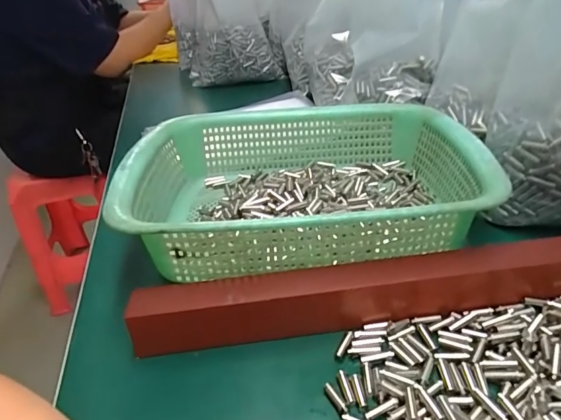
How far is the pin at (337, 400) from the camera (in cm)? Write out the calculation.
Edge pixels: (324, 383), (346, 413)
Actual span ≈ 2.1 cm
Apparent span = √((346 − 324)² + (413 − 383)²) = 37 px
Focal length ≈ 420 px
Depth = focal length × actual span ÷ apparent span = 420 × 2.1 ÷ 37 = 23.8 cm
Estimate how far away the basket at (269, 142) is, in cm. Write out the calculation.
Edge pixels: (103, 215), (501, 165)
Actual span ≈ 36.4 cm
Apparent span = √((501 − 103)² + (215 − 165)²) = 401 px
Depth = focal length × actual span ÷ apparent span = 420 × 36.4 ÷ 401 = 38.1 cm
